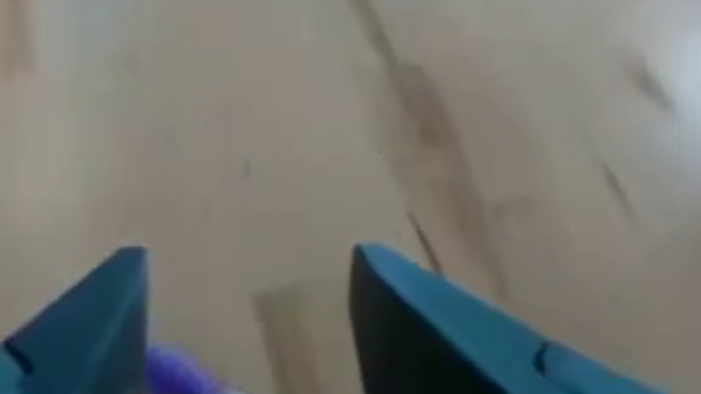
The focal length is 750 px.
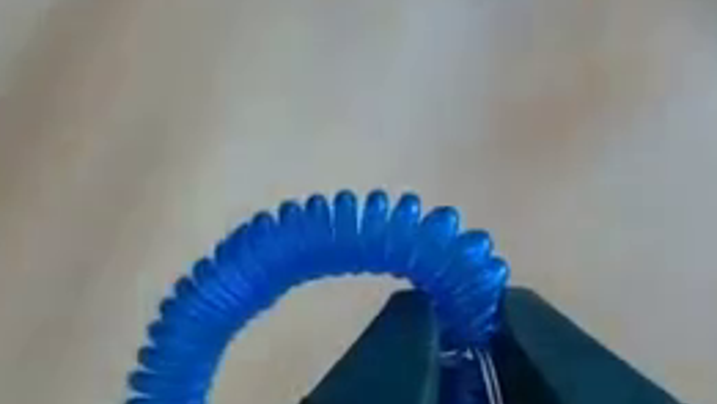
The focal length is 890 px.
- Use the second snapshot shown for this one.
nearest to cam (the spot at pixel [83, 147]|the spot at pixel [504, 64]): spot at pixel [83, 147]
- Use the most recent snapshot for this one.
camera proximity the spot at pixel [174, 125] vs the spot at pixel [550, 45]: spot at pixel [174, 125]
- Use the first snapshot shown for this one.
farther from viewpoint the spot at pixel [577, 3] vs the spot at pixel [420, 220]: spot at pixel [577, 3]
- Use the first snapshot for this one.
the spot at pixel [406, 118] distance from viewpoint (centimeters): 21
